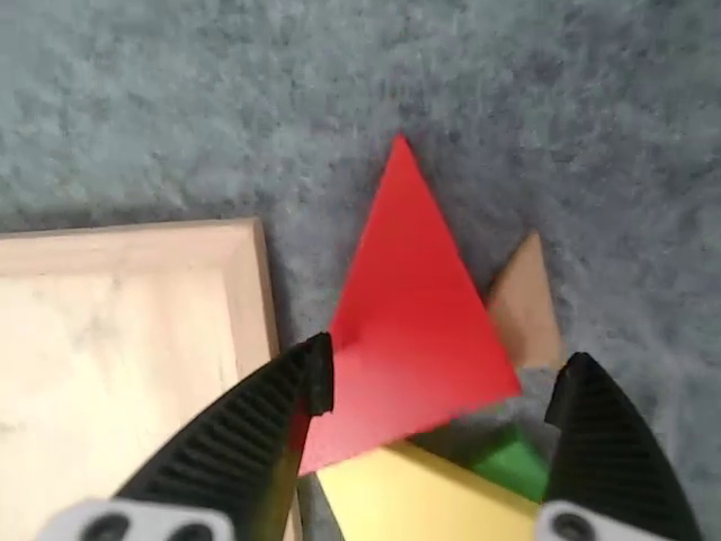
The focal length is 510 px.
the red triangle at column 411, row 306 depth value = 13.0 cm
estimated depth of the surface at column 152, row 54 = 12.9 cm
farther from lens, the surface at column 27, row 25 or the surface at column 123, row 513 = the surface at column 27, row 25
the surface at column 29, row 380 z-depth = 15.2 cm
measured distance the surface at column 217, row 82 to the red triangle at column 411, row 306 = 7.5 cm
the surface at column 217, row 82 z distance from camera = 12.9 cm
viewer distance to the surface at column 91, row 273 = 14.4 cm
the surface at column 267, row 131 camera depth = 13.1 cm
